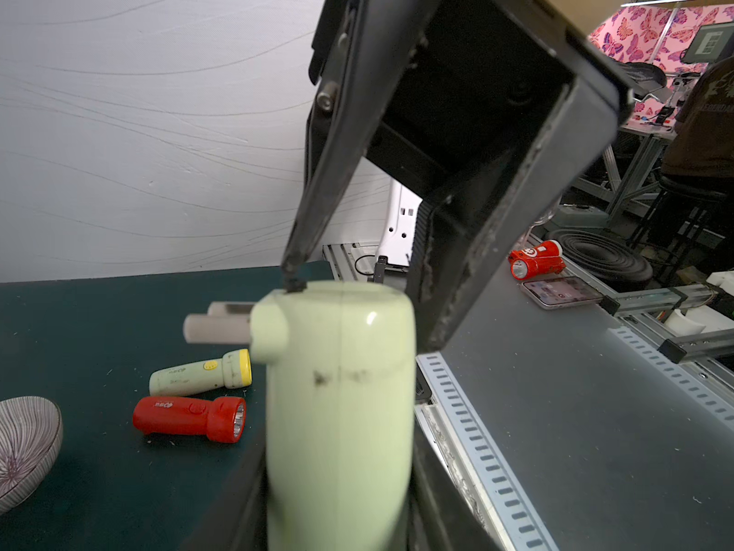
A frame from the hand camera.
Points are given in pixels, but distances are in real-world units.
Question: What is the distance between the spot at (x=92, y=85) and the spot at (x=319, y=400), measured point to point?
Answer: 65.0 cm

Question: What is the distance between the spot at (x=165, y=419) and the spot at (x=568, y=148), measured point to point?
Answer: 41.6 cm

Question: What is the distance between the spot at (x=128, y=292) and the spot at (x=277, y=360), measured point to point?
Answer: 61.6 cm

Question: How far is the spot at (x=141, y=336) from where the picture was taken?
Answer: 45.1 cm

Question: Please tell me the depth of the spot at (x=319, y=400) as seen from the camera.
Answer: 6.5 cm

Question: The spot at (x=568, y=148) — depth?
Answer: 8.8 cm

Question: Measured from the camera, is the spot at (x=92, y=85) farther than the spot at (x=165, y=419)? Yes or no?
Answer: yes

